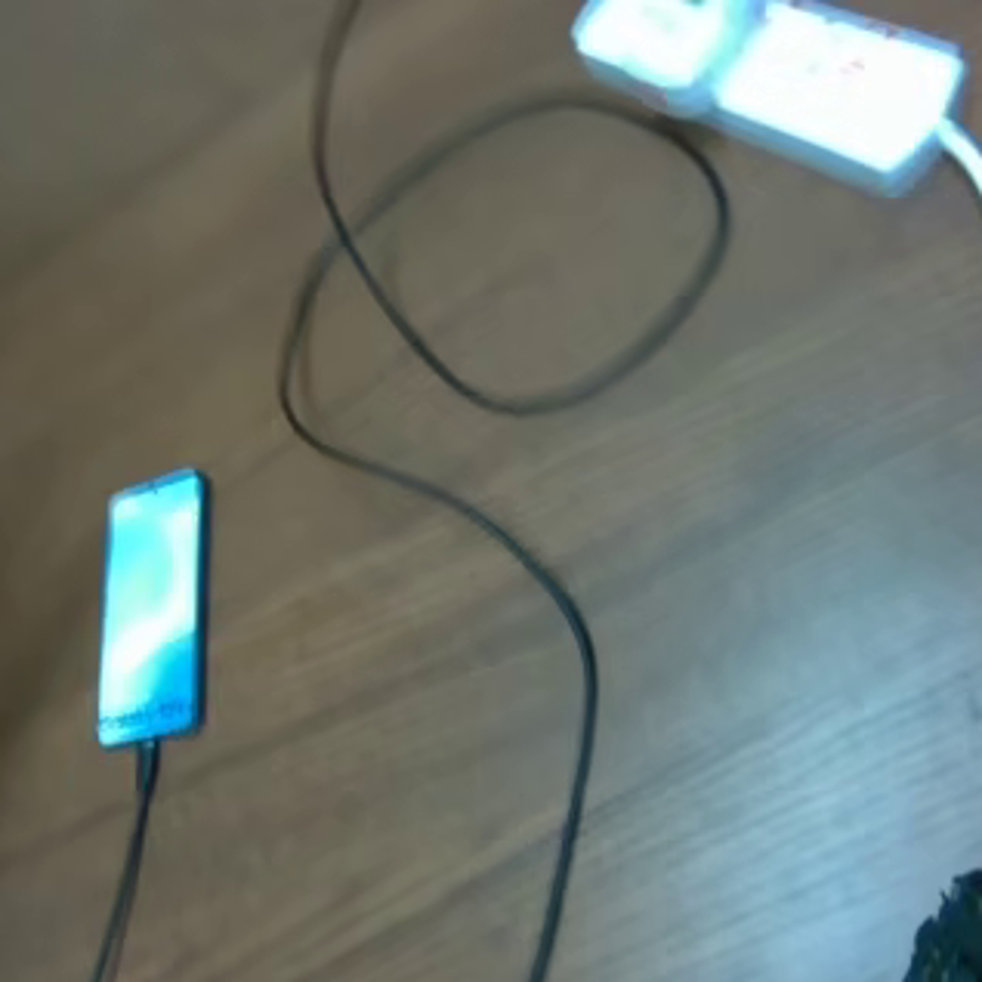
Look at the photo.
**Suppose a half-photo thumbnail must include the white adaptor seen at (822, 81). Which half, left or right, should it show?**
right

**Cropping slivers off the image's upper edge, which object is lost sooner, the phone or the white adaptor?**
the white adaptor

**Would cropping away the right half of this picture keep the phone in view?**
yes

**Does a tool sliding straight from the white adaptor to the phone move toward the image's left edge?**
yes

